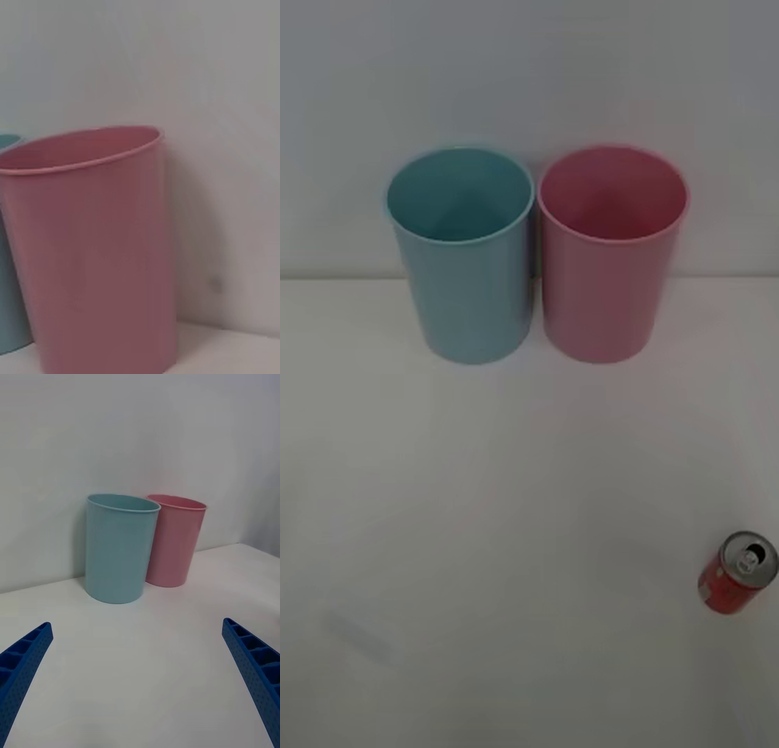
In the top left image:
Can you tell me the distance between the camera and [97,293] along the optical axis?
0.49m

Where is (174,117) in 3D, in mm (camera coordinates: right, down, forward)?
(31, -65, 573)

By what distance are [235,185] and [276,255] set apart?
0.08 meters

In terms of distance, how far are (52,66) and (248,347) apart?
0.36 meters

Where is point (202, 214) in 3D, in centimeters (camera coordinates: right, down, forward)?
(6.2, 2.9, 58.8)

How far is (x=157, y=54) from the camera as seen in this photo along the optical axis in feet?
1.84

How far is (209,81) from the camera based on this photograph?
1.790 ft

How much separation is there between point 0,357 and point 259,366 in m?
0.28

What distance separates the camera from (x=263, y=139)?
53.8cm

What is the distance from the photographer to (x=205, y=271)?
605mm

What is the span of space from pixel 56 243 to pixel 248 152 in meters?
0.20

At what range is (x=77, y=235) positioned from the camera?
1.541 feet

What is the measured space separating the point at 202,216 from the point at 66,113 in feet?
0.61

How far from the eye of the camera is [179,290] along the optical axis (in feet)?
2.06

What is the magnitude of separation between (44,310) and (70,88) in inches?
9.60

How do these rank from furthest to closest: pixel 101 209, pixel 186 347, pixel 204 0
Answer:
pixel 186 347 → pixel 204 0 → pixel 101 209

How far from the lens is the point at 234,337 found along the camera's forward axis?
589mm

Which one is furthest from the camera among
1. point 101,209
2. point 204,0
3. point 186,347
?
point 186,347

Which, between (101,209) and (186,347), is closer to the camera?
(101,209)

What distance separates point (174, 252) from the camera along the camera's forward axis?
2.023 ft

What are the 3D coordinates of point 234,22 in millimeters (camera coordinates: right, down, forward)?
(77, -137, 522)

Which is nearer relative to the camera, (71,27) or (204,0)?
(204,0)

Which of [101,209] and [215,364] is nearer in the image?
[101,209]
